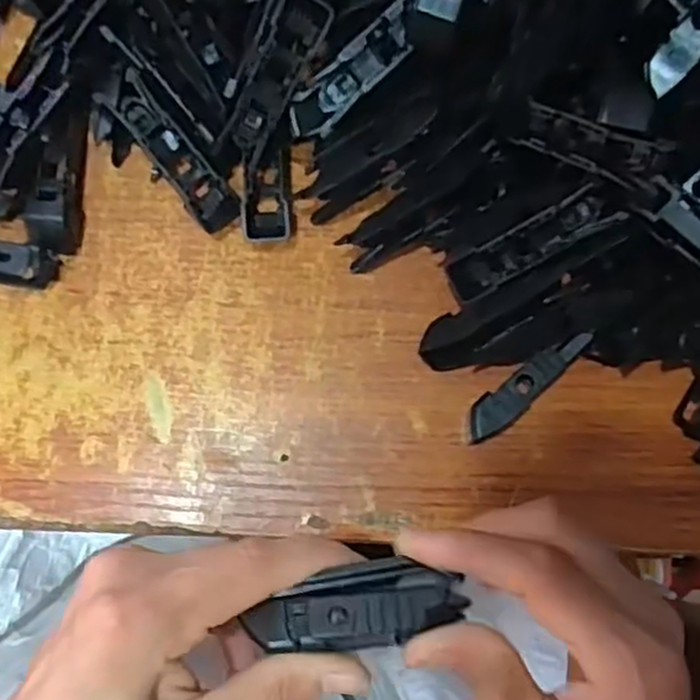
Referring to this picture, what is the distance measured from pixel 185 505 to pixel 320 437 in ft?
0.202

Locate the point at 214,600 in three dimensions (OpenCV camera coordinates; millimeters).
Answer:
(-38, 70, 203)

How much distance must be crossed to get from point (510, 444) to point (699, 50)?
15.6 centimetres

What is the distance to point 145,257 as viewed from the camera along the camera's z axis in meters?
0.324

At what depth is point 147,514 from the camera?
30.2 centimetres

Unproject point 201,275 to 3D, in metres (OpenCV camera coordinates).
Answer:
(-0.062, -0.029, 0.323)

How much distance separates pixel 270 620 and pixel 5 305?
18.5 centimetres

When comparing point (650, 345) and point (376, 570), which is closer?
point (376, 570)

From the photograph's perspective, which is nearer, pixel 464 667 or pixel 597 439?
pixel 464 667

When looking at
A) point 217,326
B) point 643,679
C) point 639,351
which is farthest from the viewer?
point 217,326

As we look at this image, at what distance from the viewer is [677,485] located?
311mm

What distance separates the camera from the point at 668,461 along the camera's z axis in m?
0.312

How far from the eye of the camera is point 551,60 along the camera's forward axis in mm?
291

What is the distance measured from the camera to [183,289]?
0.322 meters

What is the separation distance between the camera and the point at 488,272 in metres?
0.308

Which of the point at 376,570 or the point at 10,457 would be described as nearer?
the point at 376,570

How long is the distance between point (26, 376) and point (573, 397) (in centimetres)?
22.6

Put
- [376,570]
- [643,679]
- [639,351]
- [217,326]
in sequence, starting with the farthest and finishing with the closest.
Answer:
[217,326], [639,351], [376,570], [643,679]

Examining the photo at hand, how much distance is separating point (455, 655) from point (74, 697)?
105 mm

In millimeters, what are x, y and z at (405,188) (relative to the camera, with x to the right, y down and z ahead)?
(22, -64, 318)

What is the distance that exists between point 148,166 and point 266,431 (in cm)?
12.2

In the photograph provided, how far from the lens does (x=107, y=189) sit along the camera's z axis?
1.078ft

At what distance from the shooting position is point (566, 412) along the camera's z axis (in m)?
0.314
